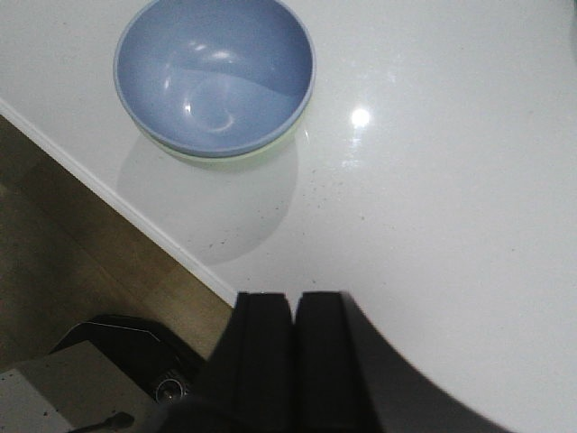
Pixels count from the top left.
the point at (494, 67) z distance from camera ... 388 mm
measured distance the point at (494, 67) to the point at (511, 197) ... 122 mm
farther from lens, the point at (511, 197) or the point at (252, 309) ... the point at (511, 197)
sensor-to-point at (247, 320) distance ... 98 mm
